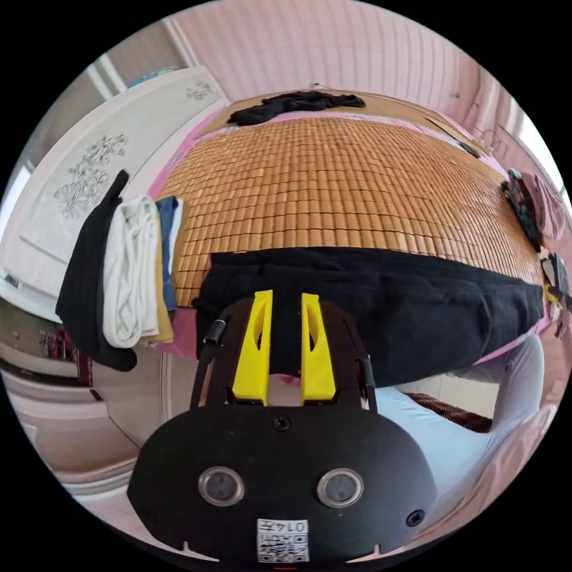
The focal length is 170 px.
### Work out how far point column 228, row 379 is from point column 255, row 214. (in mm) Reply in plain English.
In the real scene, point column 228, row 379 and point column 255, row 214 are separated by 369 mm, point to point.

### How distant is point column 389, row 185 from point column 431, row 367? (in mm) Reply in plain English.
Straight-line distance, point column 431, row 367 to point column 389, row 185: 434 mm.

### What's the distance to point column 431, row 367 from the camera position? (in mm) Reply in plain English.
The z-distance from the camera to point column 431, row 367 is 203 mm.

